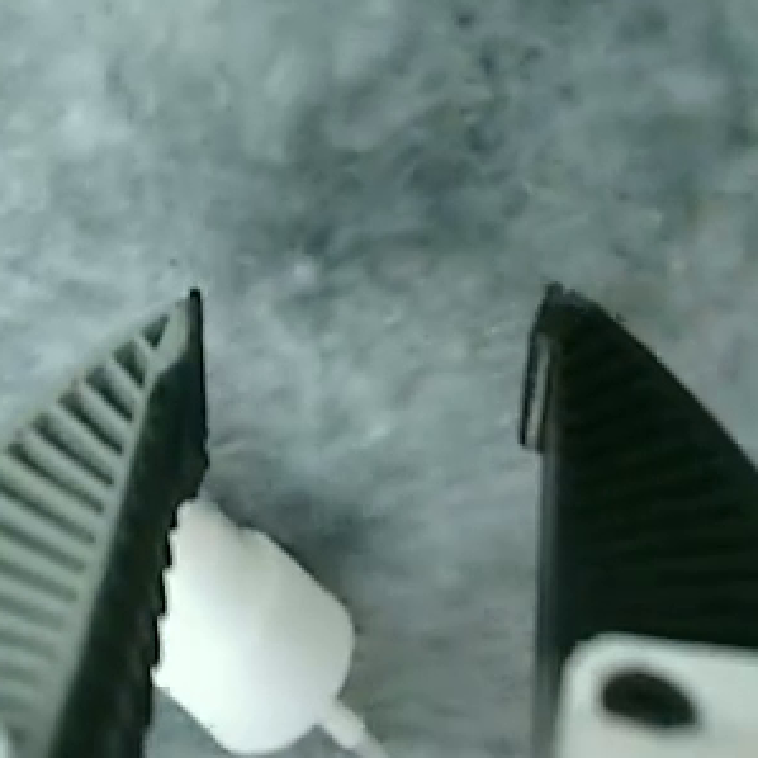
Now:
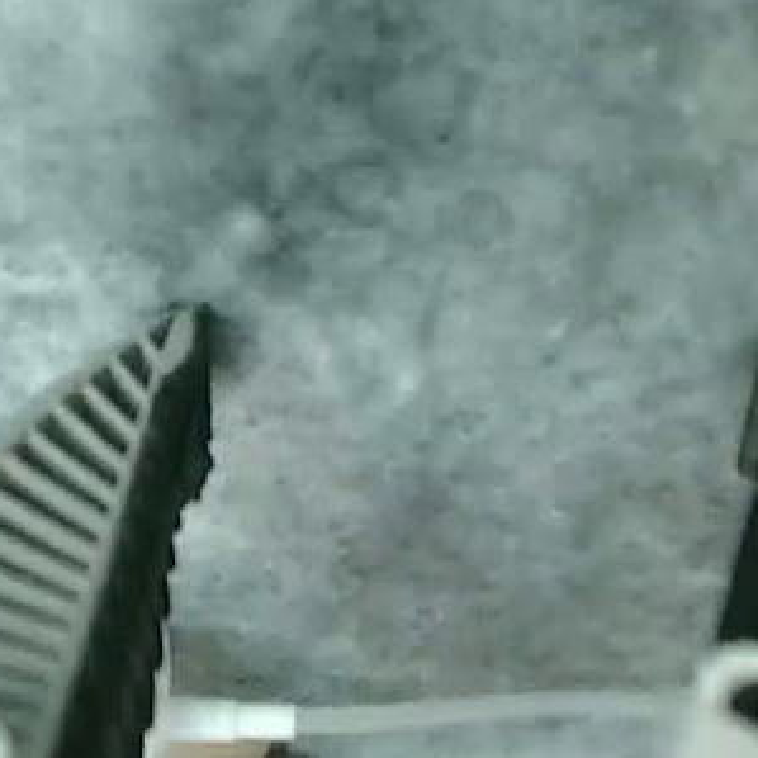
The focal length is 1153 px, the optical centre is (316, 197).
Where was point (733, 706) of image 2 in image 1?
on the gripper
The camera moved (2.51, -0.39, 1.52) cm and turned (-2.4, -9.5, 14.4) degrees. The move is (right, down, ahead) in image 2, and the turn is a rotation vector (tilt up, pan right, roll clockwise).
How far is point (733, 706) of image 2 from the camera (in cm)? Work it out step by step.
In image 1: it moves with the camera, so can't triangulate
Depth by eye ~ 7.5 cm
